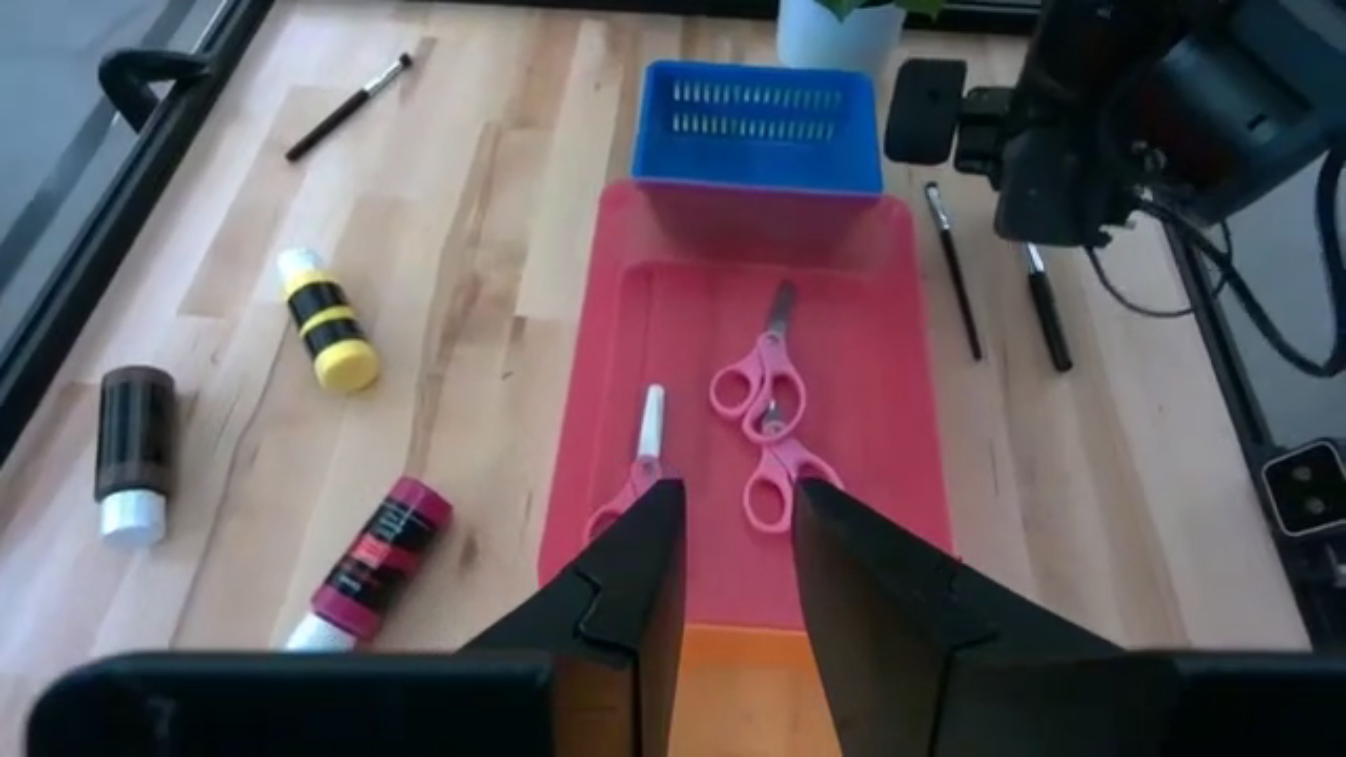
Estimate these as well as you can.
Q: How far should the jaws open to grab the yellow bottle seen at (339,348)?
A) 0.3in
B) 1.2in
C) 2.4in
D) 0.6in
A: B
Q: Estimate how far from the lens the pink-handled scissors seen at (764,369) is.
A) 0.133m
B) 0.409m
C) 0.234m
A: B
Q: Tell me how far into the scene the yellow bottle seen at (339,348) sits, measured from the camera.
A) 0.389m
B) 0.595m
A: A
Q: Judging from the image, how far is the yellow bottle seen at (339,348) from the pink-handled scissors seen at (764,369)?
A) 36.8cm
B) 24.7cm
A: B
